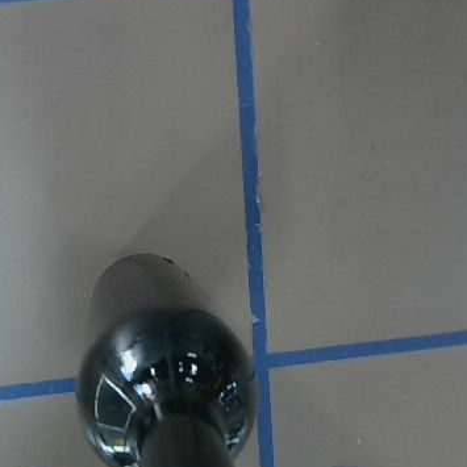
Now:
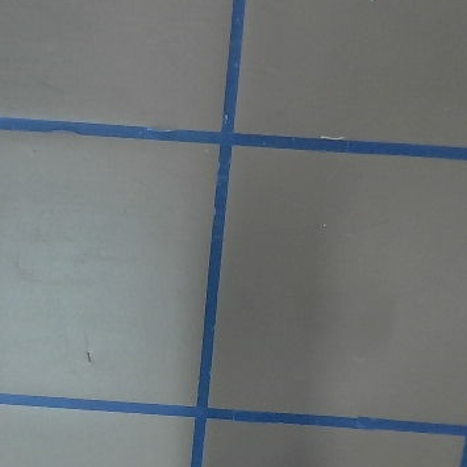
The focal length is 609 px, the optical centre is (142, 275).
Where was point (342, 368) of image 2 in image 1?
[67, 311]
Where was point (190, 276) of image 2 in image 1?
out of view
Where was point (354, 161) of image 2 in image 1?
[5, 14]
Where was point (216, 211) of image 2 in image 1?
out of view
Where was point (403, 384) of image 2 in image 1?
hidden
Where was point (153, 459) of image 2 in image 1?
out of view
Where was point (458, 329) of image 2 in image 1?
[209, 228]
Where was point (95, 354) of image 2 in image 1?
out of view
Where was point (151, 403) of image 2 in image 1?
out of view
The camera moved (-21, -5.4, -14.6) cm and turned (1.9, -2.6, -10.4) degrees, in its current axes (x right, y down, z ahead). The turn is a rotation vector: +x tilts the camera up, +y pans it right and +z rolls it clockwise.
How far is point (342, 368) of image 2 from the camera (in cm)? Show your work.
Match in image 1: (67, 311)
Lens distortion: small
Corrected for the turn = (67, 311) rotated by (-1.9, 2.6, 10.4) degrees = (88, 319)
Disparity in x = 88 - 342 = -254 px
Pixels from centre = 88 - 142 = -54 px
Depth = (focal length · move right - pixels from centre · move ahead) / disparity = (609 · (-21) - (-54) · (-14.6)) / (-254) = (-12789 - 788.4) / (-254) = -13577.4 / (-254) = 53.5 cm
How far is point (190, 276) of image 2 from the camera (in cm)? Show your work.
Match in image 1: out of view, so can't triangulate
Estimated depth ≈ 52.3 cm
